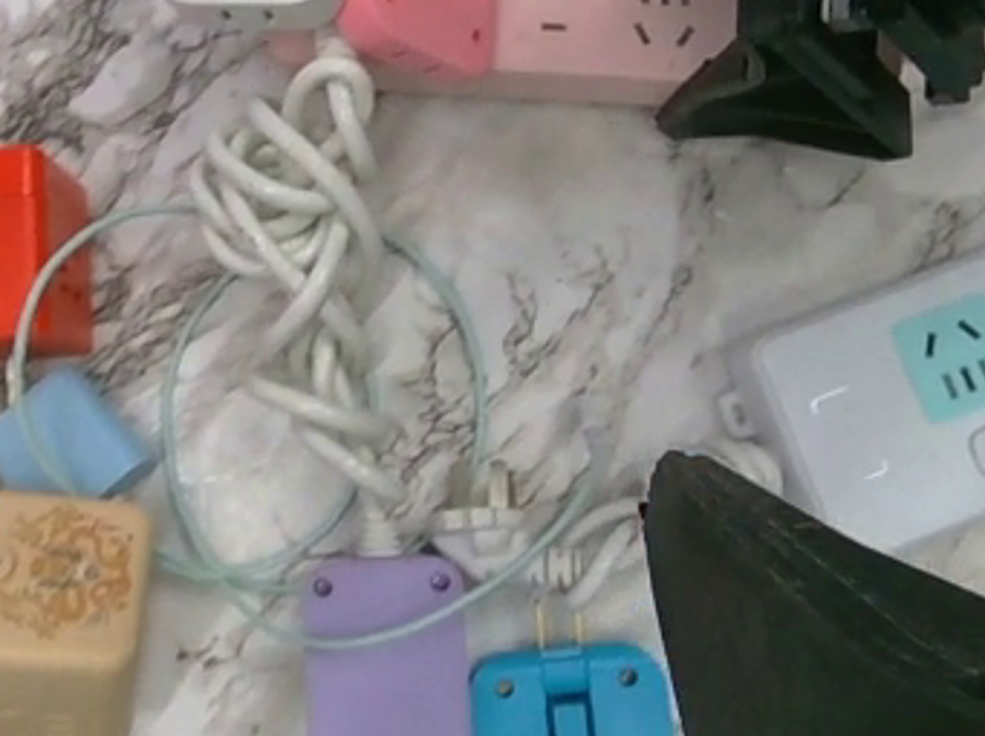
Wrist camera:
Suppose the beige square plug is pushed on its right side, camera view. Does it slide toward the blue cube socket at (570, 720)?
Options: no | yes
no
Sliding the beige square plug straight sideways out of the frame, which way is the shorter trip, left or right?
Options: right | left
left
